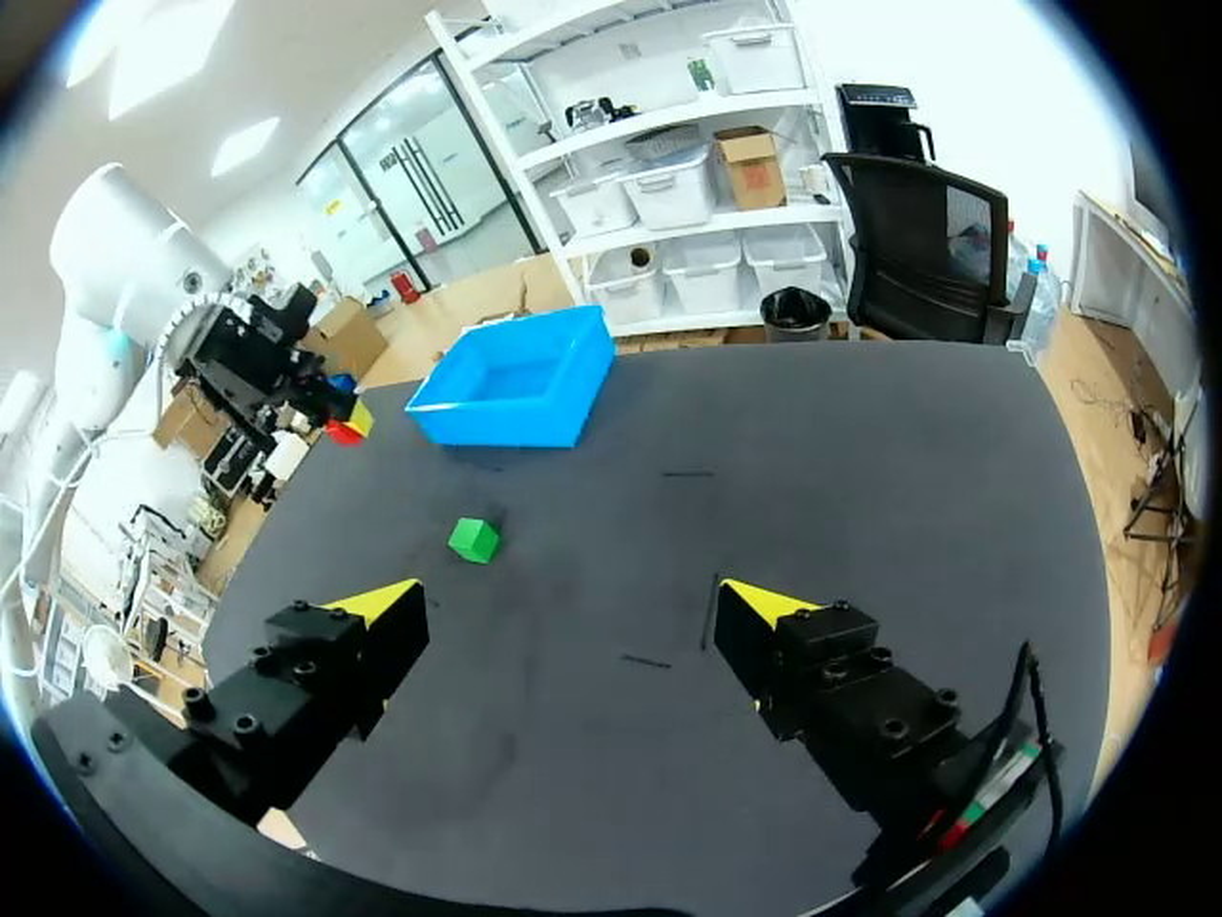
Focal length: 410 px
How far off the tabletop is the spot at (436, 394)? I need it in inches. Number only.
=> 1.9
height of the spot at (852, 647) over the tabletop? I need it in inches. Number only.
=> 7.3
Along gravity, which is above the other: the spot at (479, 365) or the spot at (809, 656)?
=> spot at (809, 656)
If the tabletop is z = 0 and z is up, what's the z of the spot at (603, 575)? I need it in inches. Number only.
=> 0.0
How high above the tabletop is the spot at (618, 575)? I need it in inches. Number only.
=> 0.0
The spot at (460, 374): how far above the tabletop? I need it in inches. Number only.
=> 1.4
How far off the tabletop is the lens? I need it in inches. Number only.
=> 10.8
